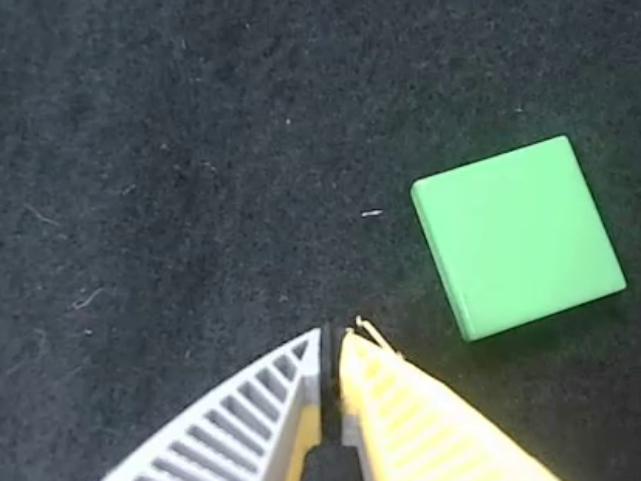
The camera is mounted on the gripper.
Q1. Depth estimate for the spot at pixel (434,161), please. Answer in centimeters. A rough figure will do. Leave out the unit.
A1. 15

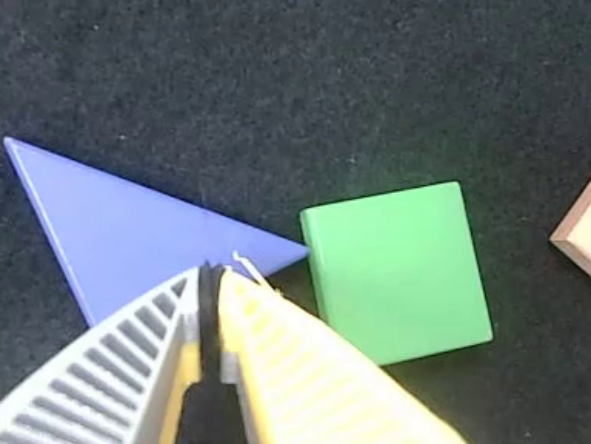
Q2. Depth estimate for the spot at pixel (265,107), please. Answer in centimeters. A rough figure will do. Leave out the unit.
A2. 16

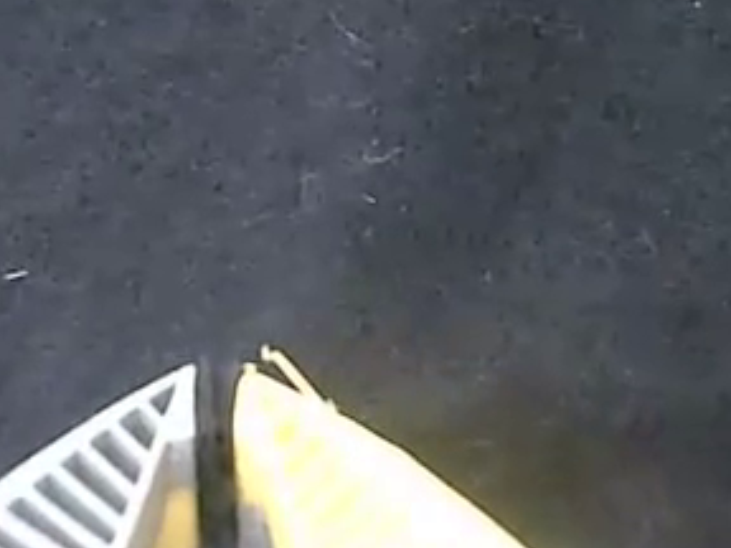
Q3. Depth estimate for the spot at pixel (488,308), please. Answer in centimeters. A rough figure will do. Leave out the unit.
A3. 17

